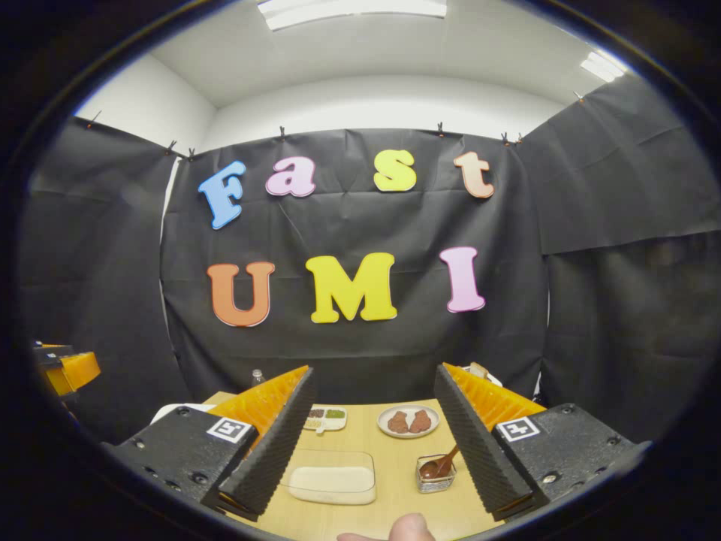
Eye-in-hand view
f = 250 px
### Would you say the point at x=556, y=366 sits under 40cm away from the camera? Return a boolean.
false

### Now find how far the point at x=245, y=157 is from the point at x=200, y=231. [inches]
18.5in

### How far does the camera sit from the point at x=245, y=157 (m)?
0.993m

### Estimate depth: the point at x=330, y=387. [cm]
90.7cm

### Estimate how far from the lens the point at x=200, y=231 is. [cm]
90.0cm

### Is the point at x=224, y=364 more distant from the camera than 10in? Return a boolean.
true

